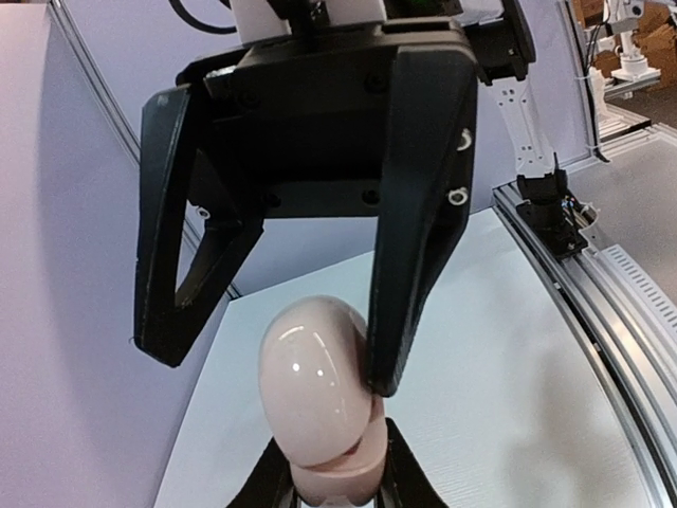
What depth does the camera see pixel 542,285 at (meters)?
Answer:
0.518
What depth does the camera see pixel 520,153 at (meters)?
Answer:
0.494
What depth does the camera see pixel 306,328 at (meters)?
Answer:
0.072
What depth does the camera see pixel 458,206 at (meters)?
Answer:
0.106
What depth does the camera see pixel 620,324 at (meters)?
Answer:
0.384
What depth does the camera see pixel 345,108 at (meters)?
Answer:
0.099
